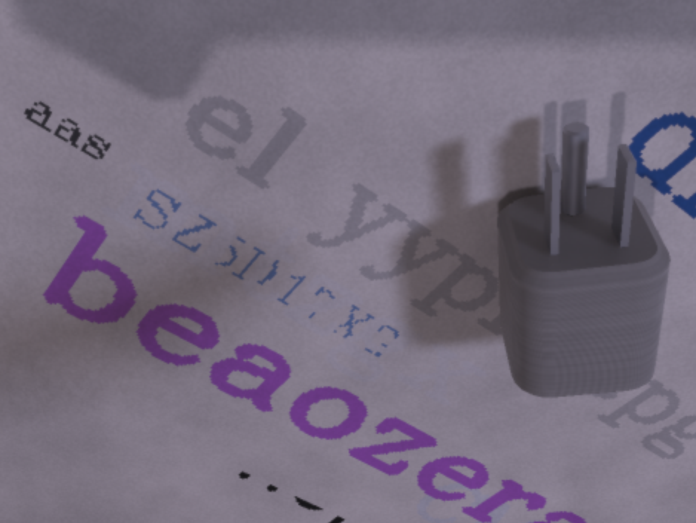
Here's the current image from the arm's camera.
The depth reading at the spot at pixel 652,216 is 0.175m.
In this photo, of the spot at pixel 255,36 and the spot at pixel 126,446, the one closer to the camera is the spot at pixel 255,36.
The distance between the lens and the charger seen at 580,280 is 0.148m.
